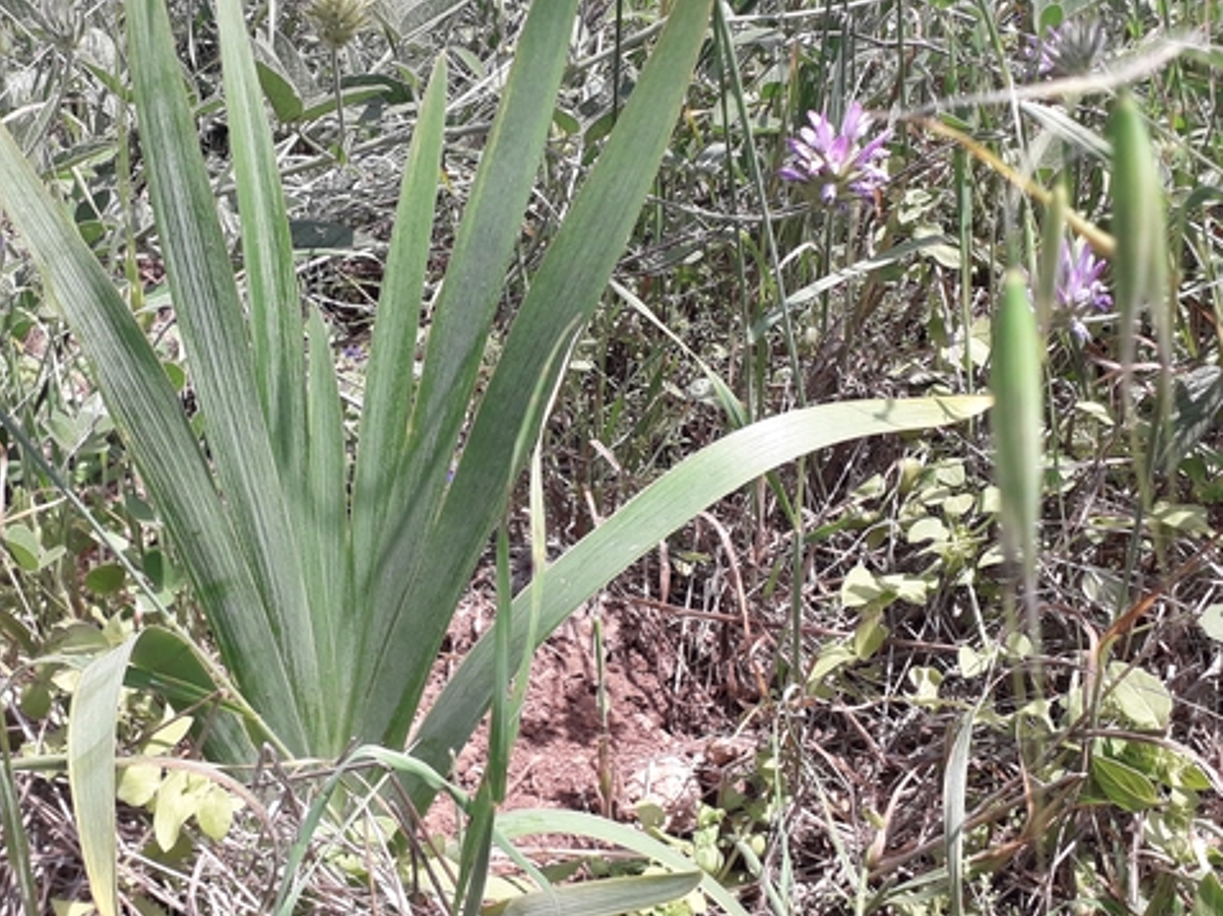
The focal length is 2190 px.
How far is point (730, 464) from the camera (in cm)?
59.6
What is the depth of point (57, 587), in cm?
69.2
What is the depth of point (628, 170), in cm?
58.8
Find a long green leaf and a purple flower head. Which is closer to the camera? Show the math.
Long green leaf: at (541, 341), depth ≈ 60.0 cm
Purple flower head: at (837, 157), depth ≈ 70.3 cm
Compare the depths: 60.0 < 70.3
Closer to the camera: long green leaf
